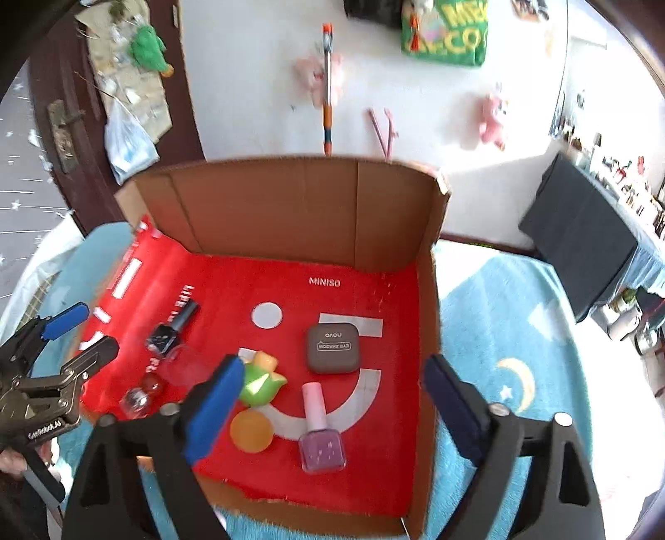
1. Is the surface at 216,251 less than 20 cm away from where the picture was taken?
no
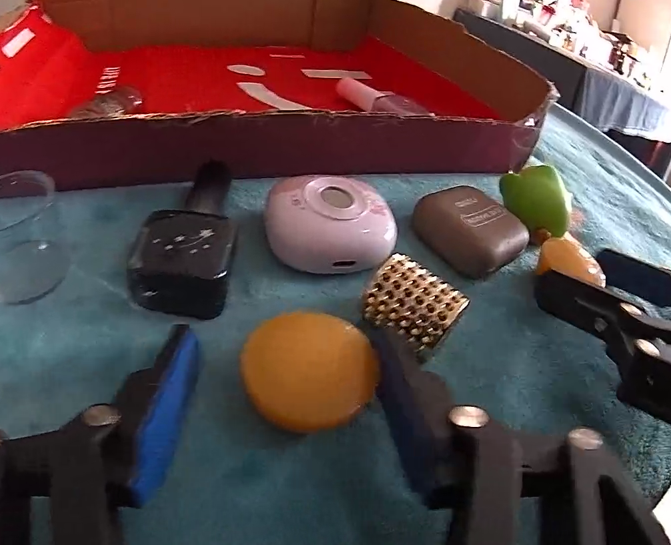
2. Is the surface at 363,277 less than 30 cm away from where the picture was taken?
yes
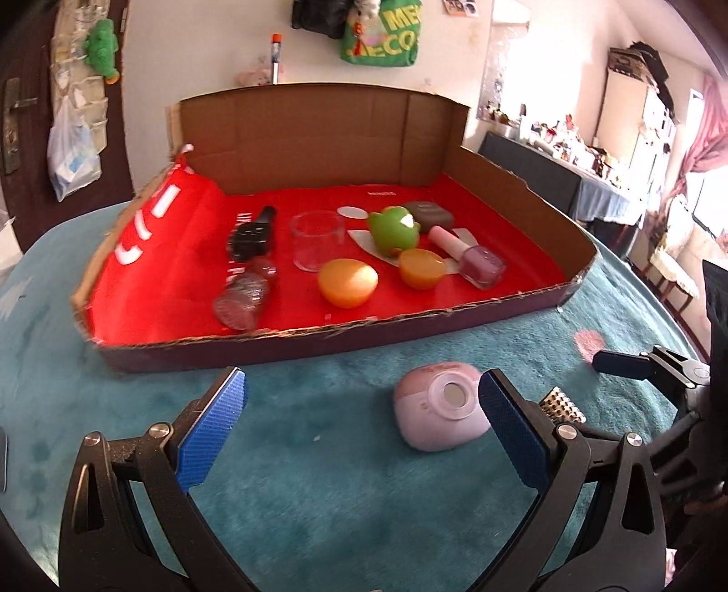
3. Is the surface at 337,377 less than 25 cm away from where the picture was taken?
yes
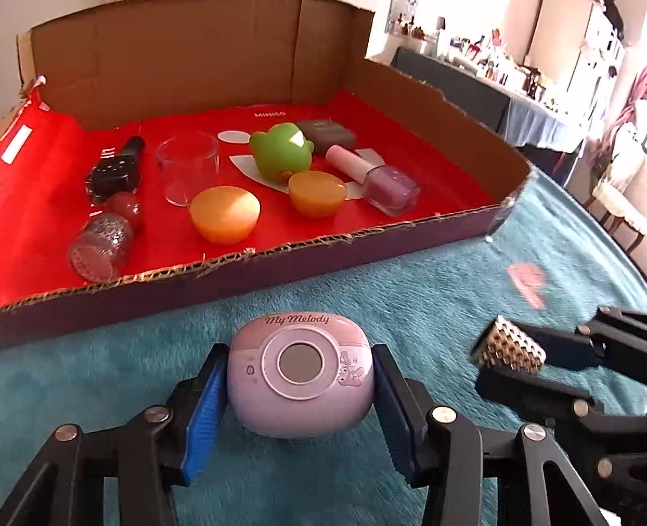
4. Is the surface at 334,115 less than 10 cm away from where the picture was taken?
no
